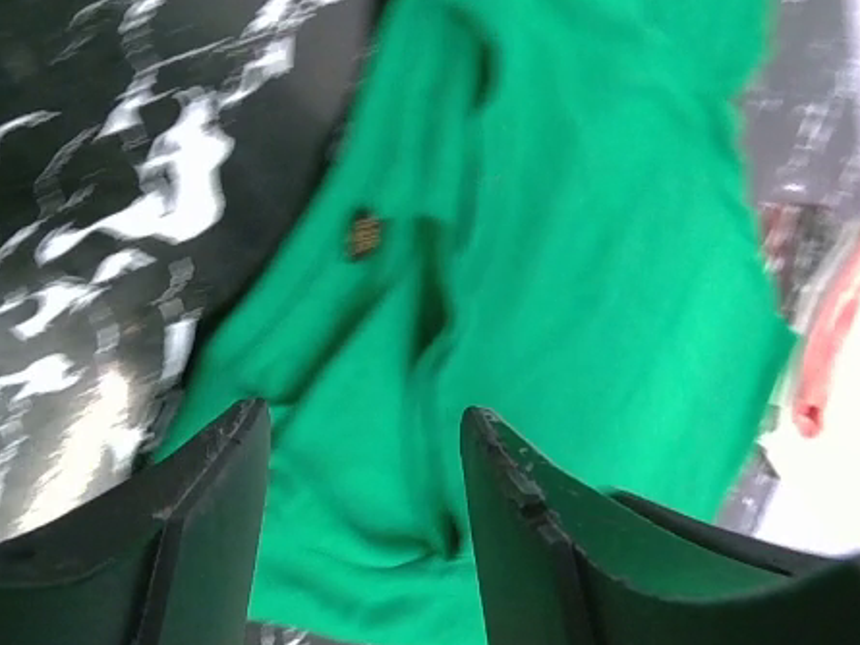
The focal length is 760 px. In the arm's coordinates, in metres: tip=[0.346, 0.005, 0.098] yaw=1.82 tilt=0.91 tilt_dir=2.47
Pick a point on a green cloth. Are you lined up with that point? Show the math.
Green cloth: at (567, 280)
Going straight down, the gripper lands at: (137, 310)
Error right in the image ≈ 0.223 m
Error up in the image ≈ -0.040 m (measured in the arm's xy plane; from this camera angle, the point appears above the landing spot)
Image right, in the arm's axes = (cos(yaw), sin(yaw)) = (cos(1.82), sin(1.82)) = (-0.247, 0.969)
Image up, in the arm's axes = (-sin(yaw), cos(yaw)) = (-0.969, -0.247)
Move = error right × image right + error up × image up = 0.223 × (-0.247, 0.969) + (-0.040) × (-0.969, -0.247) = (-0.016, 0.226) m
Target = tip + move = (0.346, 0.005) + (-0.016, 0.226) = (0.330, 0.231) m
Distance to move = √((-0.016)² + 0.226²) = 0.227 m
Lined up (within 0.02 m)? 0.227 ≥ 0.02, so no
